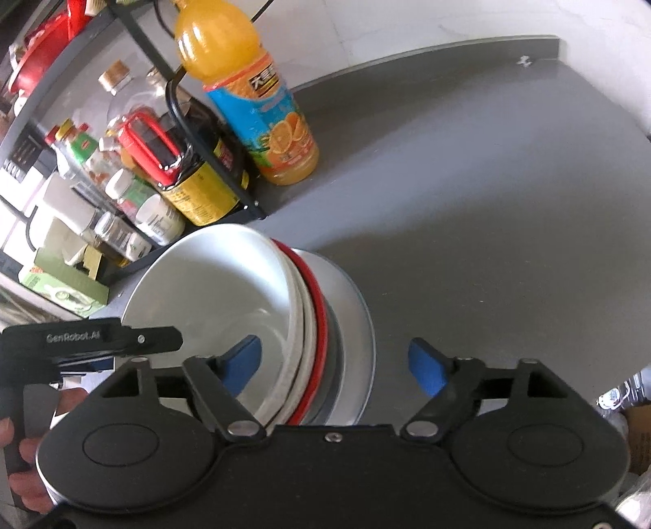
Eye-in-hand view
less depth (the surface at (147, 239) vs the surface at (363, 22)) = surface at (363, 22)
more remote of the surface at (472, 173) and the surface at (142, 309) = surface at (472, 173)
line length the surface at (363, 22) to the surface at (142, 309) (cm) = 46.5
camera range to the surface at (284, 239) (cm) = 34.9
the surface at (276, 200) camera distance (cm) = 38.3
the surface at (252, 77) depth estimate (cm) = 25.0
